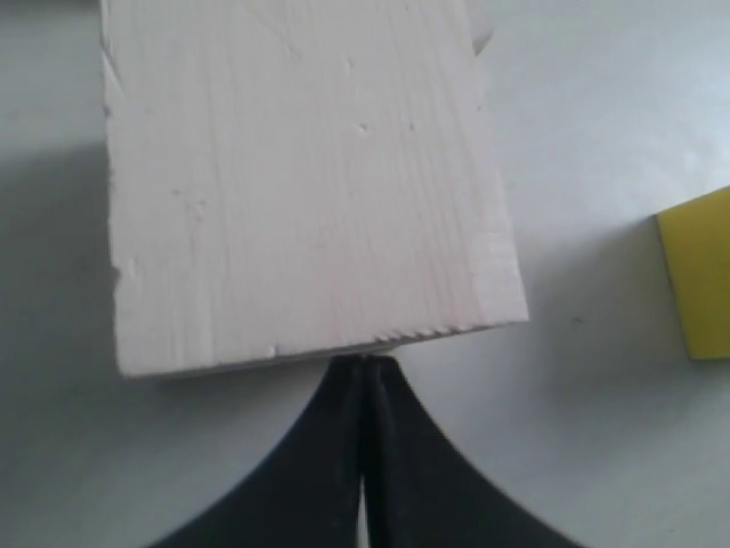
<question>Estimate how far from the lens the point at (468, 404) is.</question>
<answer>19.1 cm.</answer>
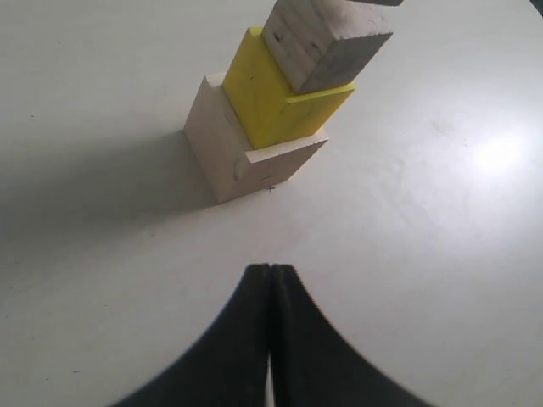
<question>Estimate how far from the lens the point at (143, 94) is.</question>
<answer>38.4 cm.</answer>
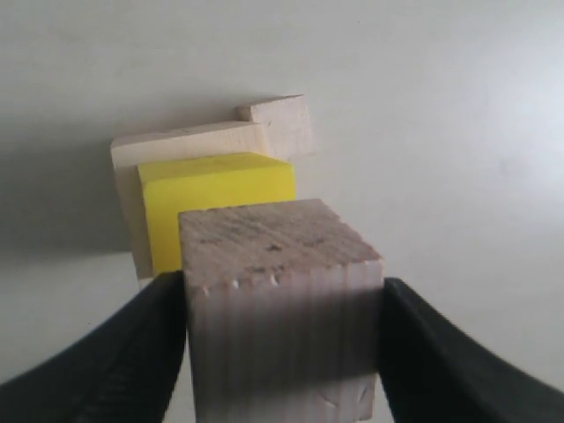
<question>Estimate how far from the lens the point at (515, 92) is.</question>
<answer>38.3 cm.</answer>
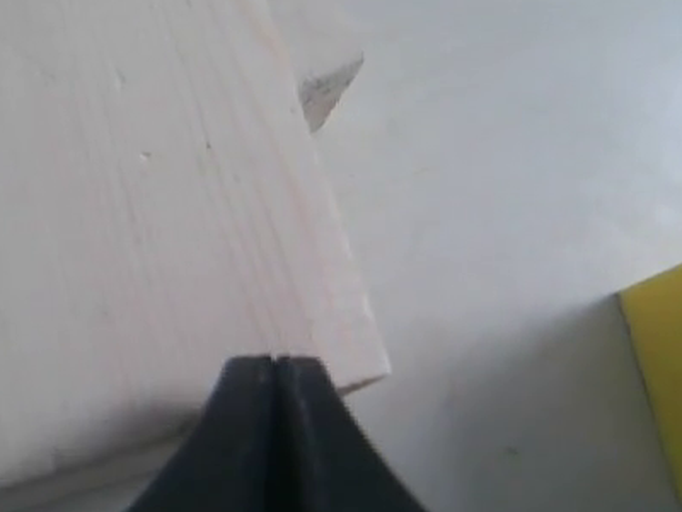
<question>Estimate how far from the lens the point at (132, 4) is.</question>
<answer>14.1 cm.</answer>
